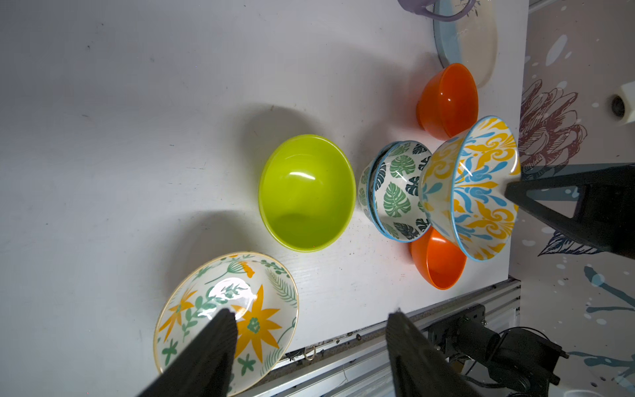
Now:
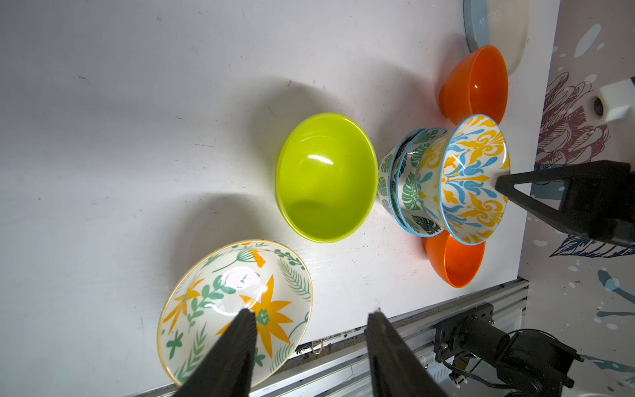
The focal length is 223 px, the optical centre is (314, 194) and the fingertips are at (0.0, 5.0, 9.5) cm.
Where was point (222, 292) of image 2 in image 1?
[214, 302]
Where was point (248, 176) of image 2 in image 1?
[236, 193]
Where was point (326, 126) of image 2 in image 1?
[306, 146]
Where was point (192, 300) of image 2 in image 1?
[186, 311]
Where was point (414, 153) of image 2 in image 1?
[392, 164]
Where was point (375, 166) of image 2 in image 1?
[352, 179]
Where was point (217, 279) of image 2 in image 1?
[210, 290]
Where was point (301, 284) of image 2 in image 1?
[287, 291]
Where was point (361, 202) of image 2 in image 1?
[342, 212]
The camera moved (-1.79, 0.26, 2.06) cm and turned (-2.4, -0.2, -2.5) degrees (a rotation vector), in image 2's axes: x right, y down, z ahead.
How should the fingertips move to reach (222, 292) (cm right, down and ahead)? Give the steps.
In image 1: (214, 302)
Lens distortion: small, but non-square pixels can throw off triangulation
Depth ≈ 21.4 cm
Right of the camera ≈ -8.9 cm
Down from the camera ≈ 8.8 cm
From the fingertips = (right, down, depth) - fingertips = (-8.9, 8.8, 21.4) - (0.0, 5.0, 9.5) = (-8.9, 3.8, 11.9) cm
Is that point where the fingertips would close? no
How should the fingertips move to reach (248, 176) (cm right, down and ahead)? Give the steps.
In image 1: (236, 193)
Lens distortion: small
With the camera's turn undone = (236, 193) rotated by (2.4, 0.2, 2.5) degrees = (237, 180)
Parallax in x = 237 - 248 = -11 px
Pixels from centre = 237 - 314 = -77 px
Depth = (focal length * move right - pixels from centre * move ahead) / parallax = (223 * (-1.79) - (-77) * 2.06) / (-11) = (-399.17 - (-158.62)) / (-11) = -240.55 / (-11) = 21.9 cm
Right of the camera = (x - centre x) * depth / focal length = (248 - 314) * 21.9 / 223 = -6.5 cm
Down from the camera = (y - centre y) * depth / focal length = (176 - 194) * 21.9 / 223 = -1.8 cm
From the fingertips = (right, down, depth) - fingertips = (-6.5, -1.8, 21.9) - (0.0, 5.0, 9.5) = (-6.5, -6.8, 12.4) cm
Is that point where the fingertips would close? no
